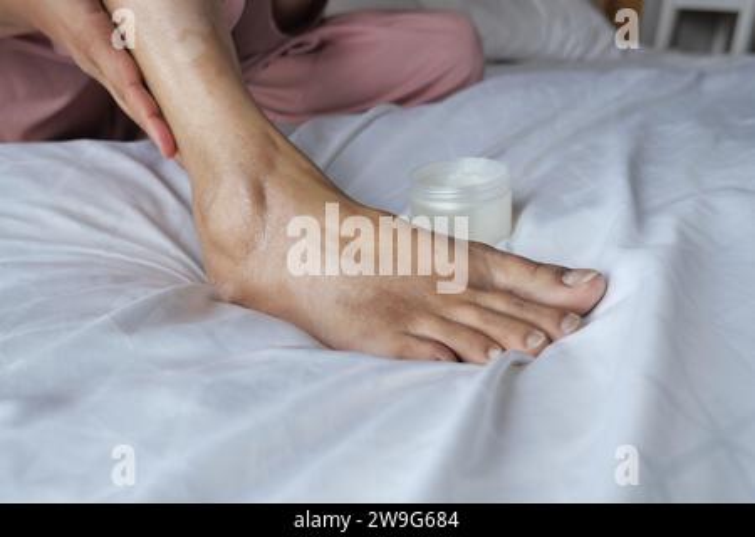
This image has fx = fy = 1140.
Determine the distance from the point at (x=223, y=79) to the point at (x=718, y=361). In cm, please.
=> 36.3
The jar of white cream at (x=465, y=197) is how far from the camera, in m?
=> 0.757
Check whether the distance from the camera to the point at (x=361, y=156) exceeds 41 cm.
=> Yep.
